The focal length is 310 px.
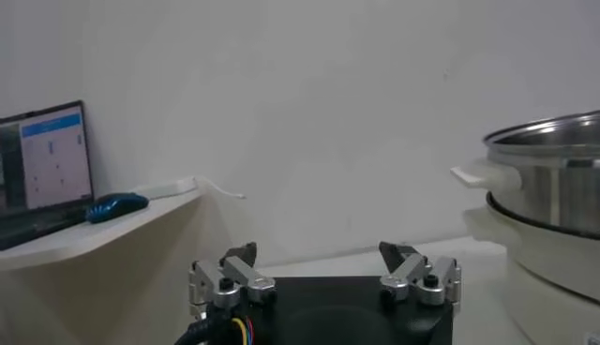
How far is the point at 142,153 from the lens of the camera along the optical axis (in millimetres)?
708

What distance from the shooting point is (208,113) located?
673 mm

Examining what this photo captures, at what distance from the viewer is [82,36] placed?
0.692m

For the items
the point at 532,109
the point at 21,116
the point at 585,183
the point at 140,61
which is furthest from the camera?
the point at 21,116

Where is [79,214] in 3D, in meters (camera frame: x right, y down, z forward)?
(-0.415, 0.069, 0.576)

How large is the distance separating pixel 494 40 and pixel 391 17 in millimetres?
197

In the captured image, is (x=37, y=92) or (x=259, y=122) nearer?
(x=259, y=122)

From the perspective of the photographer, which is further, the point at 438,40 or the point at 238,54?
the point at 238,54

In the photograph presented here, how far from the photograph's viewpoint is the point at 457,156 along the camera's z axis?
61.3cm

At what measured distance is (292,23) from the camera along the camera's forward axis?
623 millimetres

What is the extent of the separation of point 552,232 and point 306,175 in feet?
1.503

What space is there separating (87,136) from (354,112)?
24.29 inches

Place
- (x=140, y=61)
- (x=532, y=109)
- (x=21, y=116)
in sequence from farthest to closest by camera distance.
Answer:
1. (x=21, y=116)
2. (x=140, y=61)
3. (x=532, y=109)

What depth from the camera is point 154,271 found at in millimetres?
752

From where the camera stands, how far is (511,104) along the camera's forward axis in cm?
58.7

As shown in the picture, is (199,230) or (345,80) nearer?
(345,80)

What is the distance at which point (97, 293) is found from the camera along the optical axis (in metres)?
0.786

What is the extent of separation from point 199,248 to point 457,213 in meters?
0.575

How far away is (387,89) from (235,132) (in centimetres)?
32.8

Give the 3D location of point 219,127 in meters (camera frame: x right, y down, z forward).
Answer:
(-0.175, -0.108, 0.675)

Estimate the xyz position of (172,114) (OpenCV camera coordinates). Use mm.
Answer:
(-283, -139, 685)

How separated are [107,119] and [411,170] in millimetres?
686

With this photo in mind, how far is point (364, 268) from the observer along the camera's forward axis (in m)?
0.593
